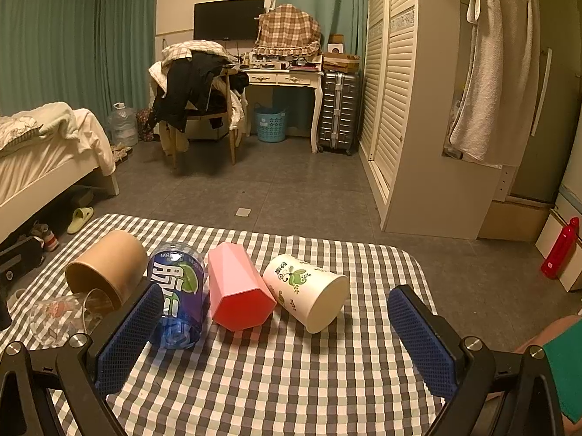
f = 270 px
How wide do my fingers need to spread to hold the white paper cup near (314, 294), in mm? about 56 mm
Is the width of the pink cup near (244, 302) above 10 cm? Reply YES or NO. NO
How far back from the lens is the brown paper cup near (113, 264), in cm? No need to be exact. about 25 cm
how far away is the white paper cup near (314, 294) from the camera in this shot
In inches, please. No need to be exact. about 10 in
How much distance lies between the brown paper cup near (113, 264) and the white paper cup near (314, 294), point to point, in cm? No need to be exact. about 21 cm
